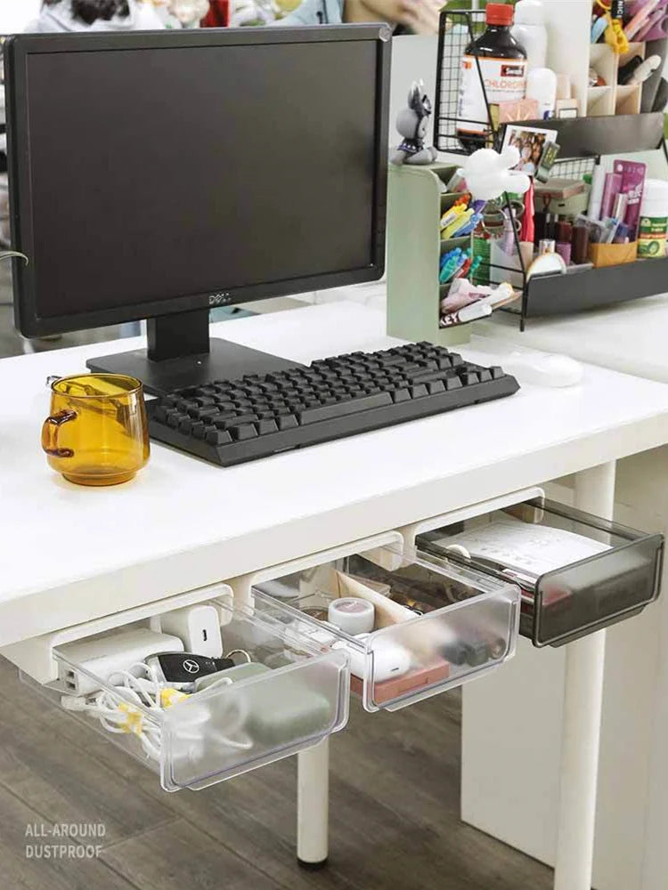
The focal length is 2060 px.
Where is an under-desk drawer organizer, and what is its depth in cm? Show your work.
Position in the image: (227, 710)
Edges: (72, 716), (347, 683)
Span in the image = sqrt((347 - 72)**2 + (716 - 683)**2) = 277 px
Physical span ~ 20.9 cm
Distance = focal length * physical span / span in the image = 2060 * 20.9 / 277 = 155.4 cm
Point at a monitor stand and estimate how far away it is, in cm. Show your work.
Position in the image: (186, 355)
Edges: (86, 362), (297, 362)
Span in the image = 297 - 86 = 211 px
Physical span ~ 20.0 cm
Distance = focal length * physical span / span in the image = 2060 * 20.0 / 211 = 195.3 cm
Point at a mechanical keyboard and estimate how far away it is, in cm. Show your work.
Position in the image: (321, 401)
Edges: (150, 431), (513, 377)
Span in the image = sqrt((513 - 150)**2 + (431 - 377)**2) = 367 px
Physical span ~ 32.5 cm
Distance = focal length * physical span / span in the image = 2060 * 32.5 / 367 = 182.4 cm
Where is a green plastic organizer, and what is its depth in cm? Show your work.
Position in the image: (418, 253)
Edges: (416, 167), (419, 340)
Span in the image = sqrt((419 - 416)**2 + (340 - 167)**2) = 173 px
Physical span ~ 17.1 cm
Distance = focal length * physical span / span in the image = 2060 * 17.1 / 173 = 203.6 cm
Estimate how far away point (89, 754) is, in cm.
249.6
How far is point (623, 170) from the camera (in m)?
2.220
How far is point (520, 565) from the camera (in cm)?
177.0
